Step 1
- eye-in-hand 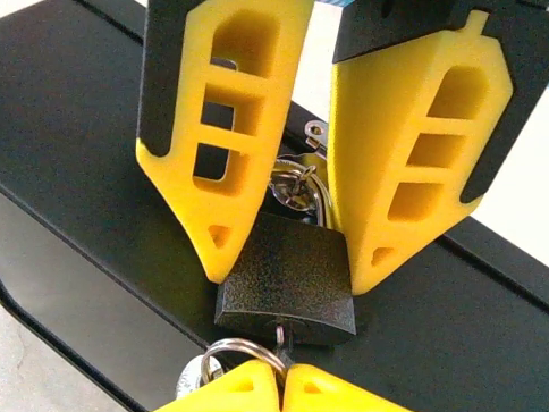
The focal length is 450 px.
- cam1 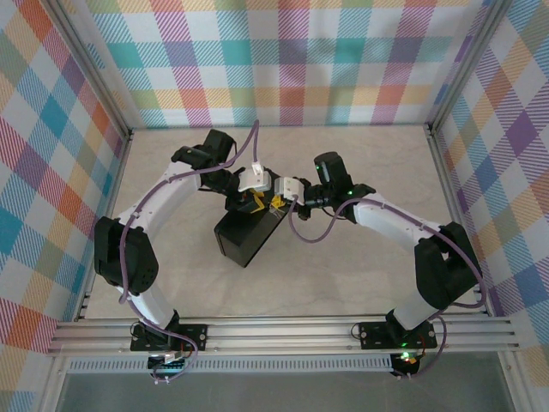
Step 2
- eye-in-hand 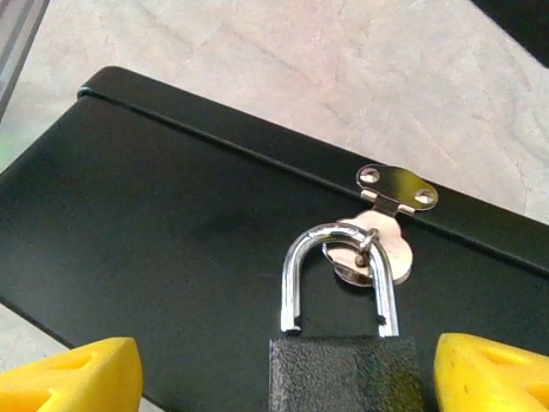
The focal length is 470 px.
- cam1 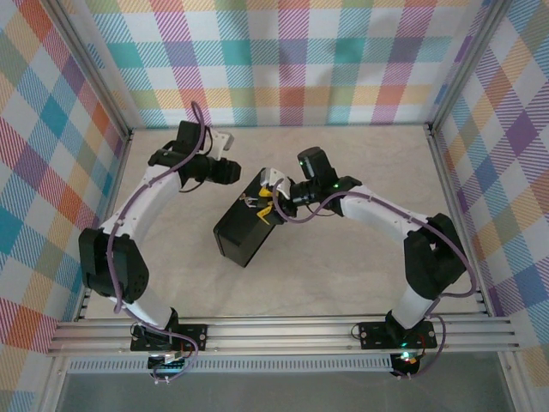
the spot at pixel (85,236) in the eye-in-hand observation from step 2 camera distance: 0.13 m.
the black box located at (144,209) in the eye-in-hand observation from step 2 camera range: 0.14 m.
